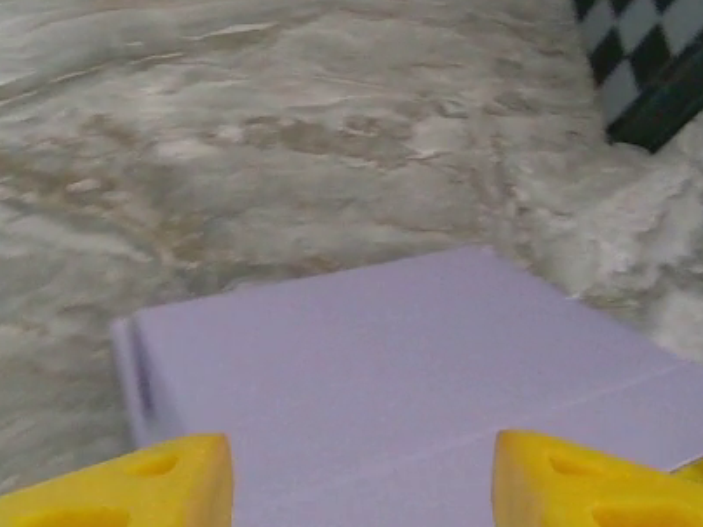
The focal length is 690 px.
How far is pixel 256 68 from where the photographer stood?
0.455 m

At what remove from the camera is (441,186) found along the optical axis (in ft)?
1.492

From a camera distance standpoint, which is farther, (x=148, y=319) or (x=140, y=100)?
(x=140, y=100)

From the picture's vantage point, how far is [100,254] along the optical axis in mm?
359

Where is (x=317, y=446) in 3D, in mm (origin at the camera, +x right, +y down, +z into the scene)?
(-11, 59, 226)

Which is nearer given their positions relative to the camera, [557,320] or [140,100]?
[557,320]

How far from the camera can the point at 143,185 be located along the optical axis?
386mm

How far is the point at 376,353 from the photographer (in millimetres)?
281

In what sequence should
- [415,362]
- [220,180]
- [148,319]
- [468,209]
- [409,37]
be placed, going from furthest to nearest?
[409,37] → [468,209] → [220,180] → [148,319] → [415,362]

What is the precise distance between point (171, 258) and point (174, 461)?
300 mm

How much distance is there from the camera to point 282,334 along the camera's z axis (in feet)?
0.957

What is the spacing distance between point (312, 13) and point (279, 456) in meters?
0.372

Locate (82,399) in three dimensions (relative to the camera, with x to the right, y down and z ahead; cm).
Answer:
(-12.6, 6.3, 32.3)

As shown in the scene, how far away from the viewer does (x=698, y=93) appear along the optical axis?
0.477 m

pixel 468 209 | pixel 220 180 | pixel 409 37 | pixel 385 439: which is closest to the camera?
pixel 385 439

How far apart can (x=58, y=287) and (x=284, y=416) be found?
0.548 ft

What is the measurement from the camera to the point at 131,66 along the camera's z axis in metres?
0.423

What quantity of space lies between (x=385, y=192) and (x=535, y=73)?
0.198 m

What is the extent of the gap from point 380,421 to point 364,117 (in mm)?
273

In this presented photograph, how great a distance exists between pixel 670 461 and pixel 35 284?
29.1cm

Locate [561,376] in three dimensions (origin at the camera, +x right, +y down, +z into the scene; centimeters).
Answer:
(8.2, 4.4, 26.9)

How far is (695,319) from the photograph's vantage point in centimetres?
46.8

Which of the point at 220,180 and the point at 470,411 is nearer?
the point at 470,411
